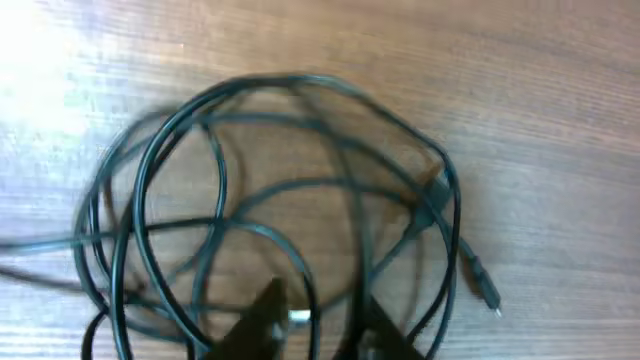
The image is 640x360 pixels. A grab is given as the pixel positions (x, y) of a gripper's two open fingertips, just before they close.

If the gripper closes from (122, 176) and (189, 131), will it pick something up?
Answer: No

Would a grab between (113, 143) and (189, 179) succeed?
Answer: Yes

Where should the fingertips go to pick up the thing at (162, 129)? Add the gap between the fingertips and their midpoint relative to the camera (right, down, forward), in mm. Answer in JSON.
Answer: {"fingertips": [[95, 129], [214, 169]], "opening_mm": 55, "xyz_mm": [-78, -15, 153]}

